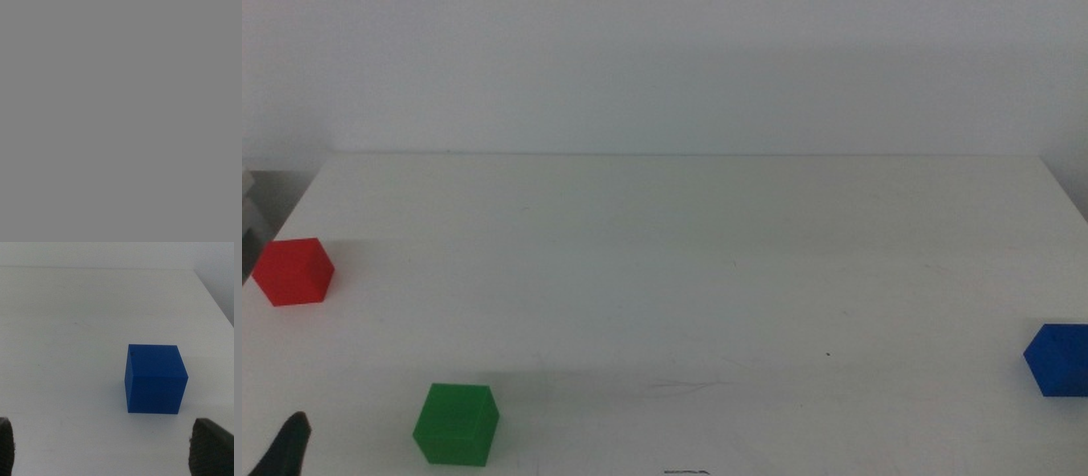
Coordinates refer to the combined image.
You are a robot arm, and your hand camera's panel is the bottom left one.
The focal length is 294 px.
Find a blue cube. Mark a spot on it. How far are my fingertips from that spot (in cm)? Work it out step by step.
Where the fingertips would meet: at (104, 436), depth ≈ 11.9 cm
Blue cube: at (156, 378), depth ≈ 27.2 cm
Forward = object depth - fingertip depth = 27.2 - 11.9 = 15.3 cm
Right of the fingertips ≈ 5.6 cm
Down from the fingertips ≈ -1.3 cm
Straight-line distance = √(forward² + right² + down²) = √(15.3² + 5.6² + (-1.3)²) = 16.3 cm
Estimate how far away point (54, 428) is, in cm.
28.9
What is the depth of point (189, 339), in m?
0.415
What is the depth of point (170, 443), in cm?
27.9
